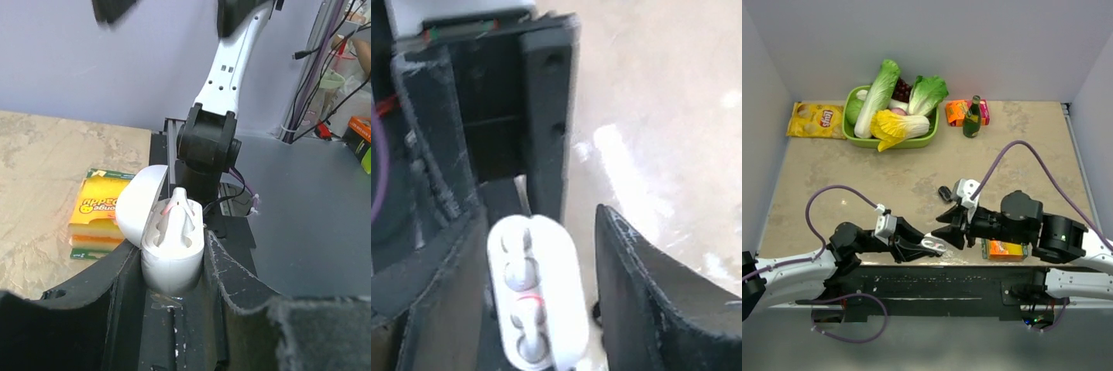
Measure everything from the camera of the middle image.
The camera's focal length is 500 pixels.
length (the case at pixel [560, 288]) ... 2.5 in
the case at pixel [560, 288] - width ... 1.5 in
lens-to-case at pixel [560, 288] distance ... 7.9 in
